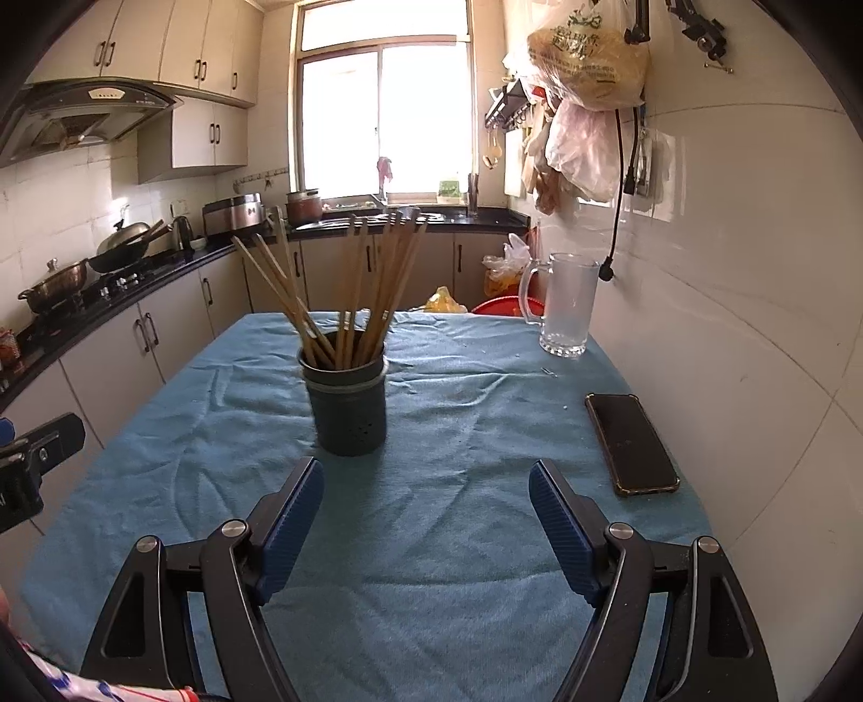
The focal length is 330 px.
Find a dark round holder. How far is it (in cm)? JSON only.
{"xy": [349, 400], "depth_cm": 27.8}
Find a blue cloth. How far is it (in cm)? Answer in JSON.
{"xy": [426, 586], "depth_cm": 20.4}
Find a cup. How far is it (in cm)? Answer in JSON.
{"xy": [573, 274], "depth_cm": 43.5}
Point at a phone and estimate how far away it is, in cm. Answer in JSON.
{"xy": [639, 464], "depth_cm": 28.3}
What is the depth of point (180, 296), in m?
1.049
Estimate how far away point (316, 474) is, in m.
0.106
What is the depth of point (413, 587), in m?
0.202
